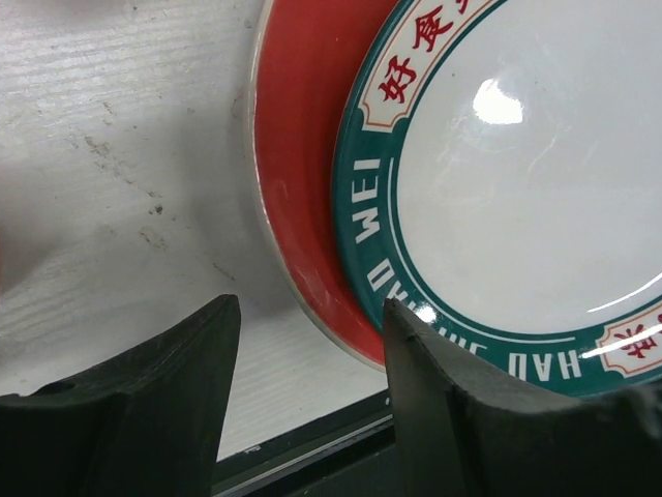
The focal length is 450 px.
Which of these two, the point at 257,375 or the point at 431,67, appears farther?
the point at 257,375

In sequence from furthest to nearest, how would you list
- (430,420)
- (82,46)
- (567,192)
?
1. (567,192)
2. (82,46)
3. (430,420)

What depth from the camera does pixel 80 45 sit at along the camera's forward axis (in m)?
0.142

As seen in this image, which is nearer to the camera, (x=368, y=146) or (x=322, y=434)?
(x=368, y=146)

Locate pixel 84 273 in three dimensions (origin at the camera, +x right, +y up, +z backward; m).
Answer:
(-0.090, -0.009, -0.161)

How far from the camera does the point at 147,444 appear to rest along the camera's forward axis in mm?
76

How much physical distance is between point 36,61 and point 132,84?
0.028 m

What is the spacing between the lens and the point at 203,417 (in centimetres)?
10.8

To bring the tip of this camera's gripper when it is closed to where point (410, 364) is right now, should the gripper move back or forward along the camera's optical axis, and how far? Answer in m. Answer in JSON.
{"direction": "back", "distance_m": 0.048}

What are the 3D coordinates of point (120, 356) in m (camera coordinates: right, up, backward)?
(-0.044, -0.023, -0.092)

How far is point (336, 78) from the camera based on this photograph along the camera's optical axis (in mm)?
146

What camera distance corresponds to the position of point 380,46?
0.457ft

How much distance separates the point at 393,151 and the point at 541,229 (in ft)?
0.264

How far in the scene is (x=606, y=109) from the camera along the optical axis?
17.7cm

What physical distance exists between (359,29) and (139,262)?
113 mm

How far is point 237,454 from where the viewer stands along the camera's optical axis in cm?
20.7

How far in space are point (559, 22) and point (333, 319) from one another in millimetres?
134

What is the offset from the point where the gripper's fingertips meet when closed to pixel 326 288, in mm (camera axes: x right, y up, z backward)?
(5, 4, -16)

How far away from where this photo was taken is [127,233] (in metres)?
0.162

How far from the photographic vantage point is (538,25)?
157 millimetres

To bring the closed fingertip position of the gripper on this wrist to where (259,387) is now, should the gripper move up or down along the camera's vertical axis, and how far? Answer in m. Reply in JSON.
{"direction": "down", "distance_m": 0.044}

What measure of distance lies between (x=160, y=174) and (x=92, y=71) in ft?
0.127

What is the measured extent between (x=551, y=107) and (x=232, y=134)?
0.123 meters

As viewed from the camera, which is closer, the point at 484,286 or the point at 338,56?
the point at 338,56

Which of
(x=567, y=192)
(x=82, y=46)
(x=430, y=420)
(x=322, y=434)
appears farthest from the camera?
(x=322, y=434)

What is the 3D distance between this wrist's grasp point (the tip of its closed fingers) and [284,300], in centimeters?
4.7

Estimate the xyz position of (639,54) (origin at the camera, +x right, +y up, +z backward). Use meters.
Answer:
(0.115, 0.072, -0.168)
